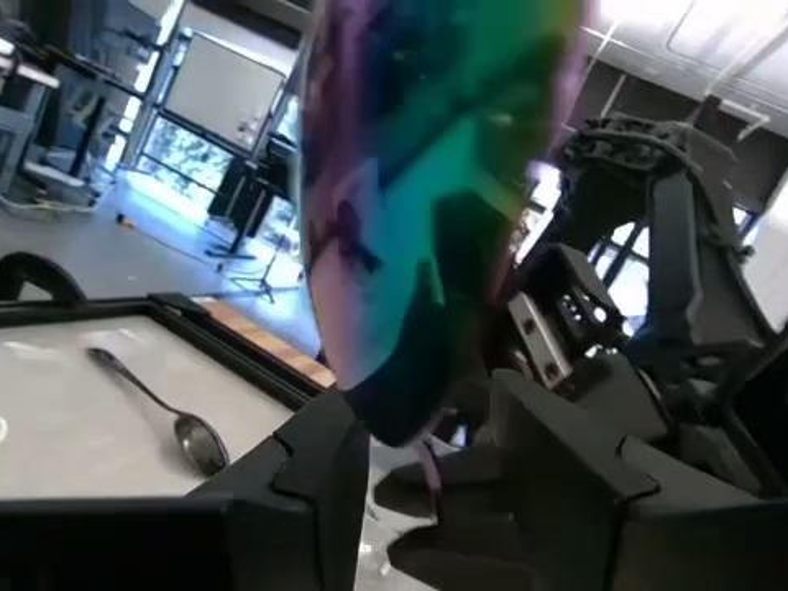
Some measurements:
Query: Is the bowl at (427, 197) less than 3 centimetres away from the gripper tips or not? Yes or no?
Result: no
